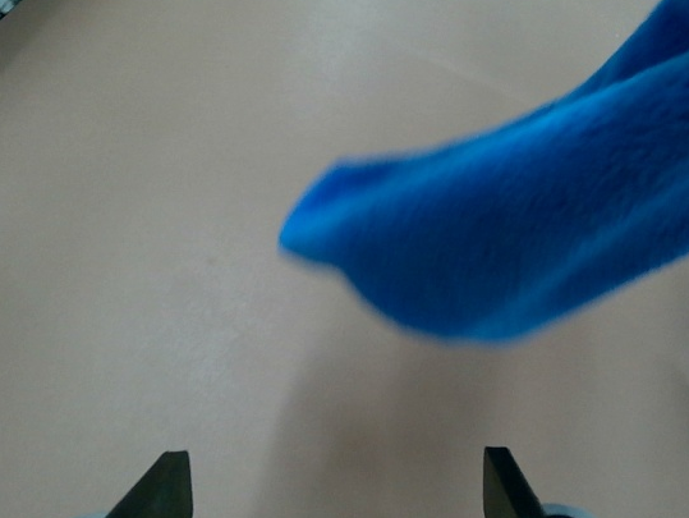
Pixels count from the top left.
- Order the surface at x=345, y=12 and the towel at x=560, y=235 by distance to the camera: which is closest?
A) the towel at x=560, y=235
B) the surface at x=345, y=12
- A
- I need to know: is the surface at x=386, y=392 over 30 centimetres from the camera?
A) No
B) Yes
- B
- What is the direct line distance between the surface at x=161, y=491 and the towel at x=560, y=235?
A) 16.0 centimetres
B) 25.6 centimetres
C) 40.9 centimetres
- A
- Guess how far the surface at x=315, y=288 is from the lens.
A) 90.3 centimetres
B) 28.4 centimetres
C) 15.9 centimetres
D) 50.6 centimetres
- D
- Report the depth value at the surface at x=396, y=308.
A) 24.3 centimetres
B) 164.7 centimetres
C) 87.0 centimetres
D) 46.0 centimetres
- A
